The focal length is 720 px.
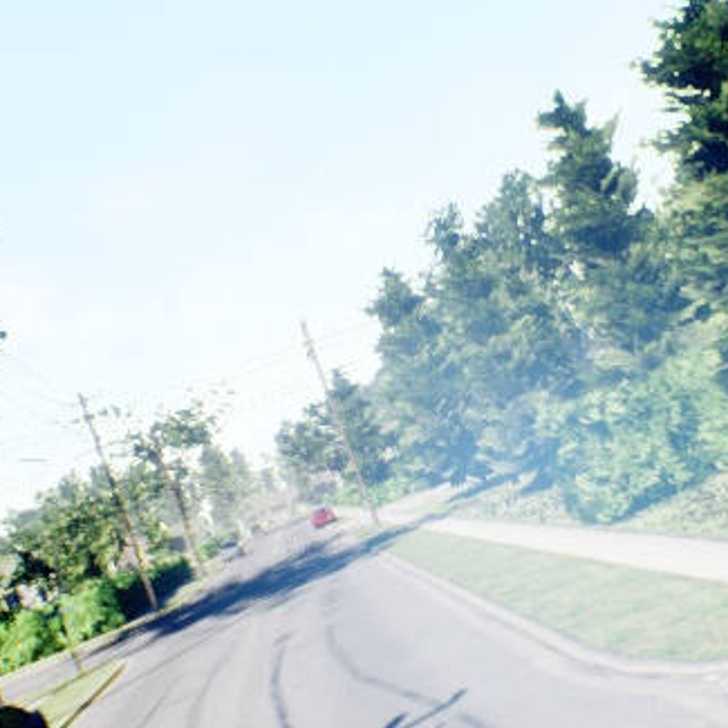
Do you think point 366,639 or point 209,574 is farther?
point 209,574

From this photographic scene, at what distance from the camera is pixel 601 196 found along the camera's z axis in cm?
2241

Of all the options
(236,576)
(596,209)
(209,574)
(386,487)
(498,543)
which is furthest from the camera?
(386,487)

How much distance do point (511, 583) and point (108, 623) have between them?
30.4m

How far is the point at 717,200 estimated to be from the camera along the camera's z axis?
13.6 metres

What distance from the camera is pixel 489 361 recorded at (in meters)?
26.1

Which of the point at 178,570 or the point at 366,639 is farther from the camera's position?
the point at 178,570

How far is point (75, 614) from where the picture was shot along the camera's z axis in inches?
1466

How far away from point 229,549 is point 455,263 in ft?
144

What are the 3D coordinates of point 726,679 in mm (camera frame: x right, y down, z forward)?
(3291, 2868, 5962)

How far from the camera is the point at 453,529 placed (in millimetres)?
23751

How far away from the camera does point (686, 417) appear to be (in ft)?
50.1

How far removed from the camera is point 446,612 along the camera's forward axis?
13.0 m

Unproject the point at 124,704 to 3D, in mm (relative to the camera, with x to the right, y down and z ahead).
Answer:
(-5395, 7871, 16752)

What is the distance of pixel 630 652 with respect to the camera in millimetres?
7264

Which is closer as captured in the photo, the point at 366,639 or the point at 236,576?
the point at 366,639

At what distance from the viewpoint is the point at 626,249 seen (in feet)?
75.1

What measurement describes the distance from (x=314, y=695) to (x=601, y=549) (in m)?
5.57

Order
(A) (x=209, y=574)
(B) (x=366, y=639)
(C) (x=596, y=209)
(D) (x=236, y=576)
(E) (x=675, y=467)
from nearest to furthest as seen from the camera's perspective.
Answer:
(B) (x=366, y=639)
(E) (x=675, y=467)
(C) (x=596, y=209)
(D) (x=236, y=576)
(A) (x=209, y=574)

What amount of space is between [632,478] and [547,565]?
3.19 meters

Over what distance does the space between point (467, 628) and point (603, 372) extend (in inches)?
530

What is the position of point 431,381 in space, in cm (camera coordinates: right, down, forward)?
(350, 100, 3545)

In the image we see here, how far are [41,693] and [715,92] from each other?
2564cm
